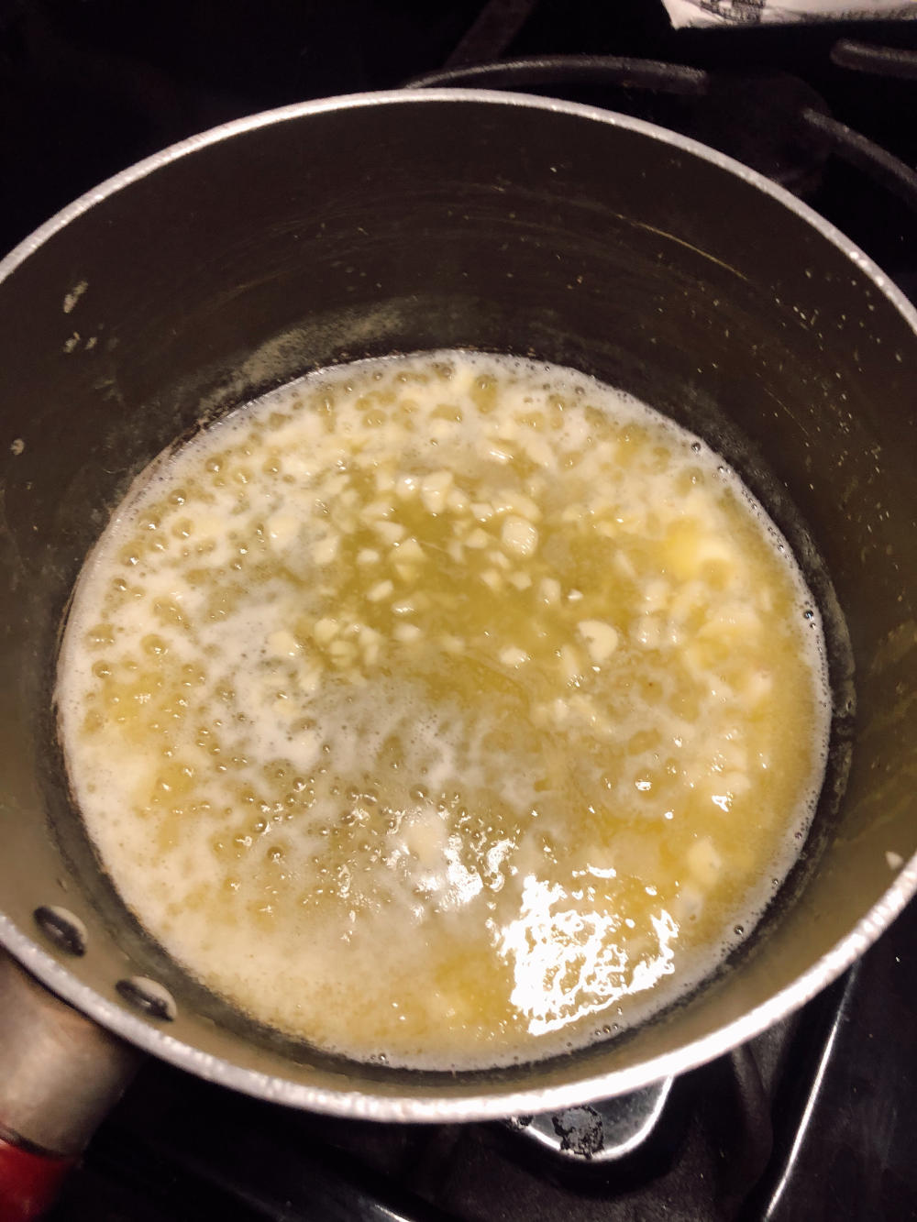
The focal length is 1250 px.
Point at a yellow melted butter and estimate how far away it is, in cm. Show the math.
Position in the image: (443, 707)
Opposite edges: (58, 688), (822, 731)
Size in pixels = √((822 − 58)² + (731 − 688)²) = 765 px
Real size ≈ 15.5 cm
Depth = focal length × real size / size in pixels = 1250 × 15.5 / 765 = 25.3 cm
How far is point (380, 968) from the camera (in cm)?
23.0
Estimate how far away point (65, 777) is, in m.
0.247
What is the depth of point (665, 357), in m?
0.276
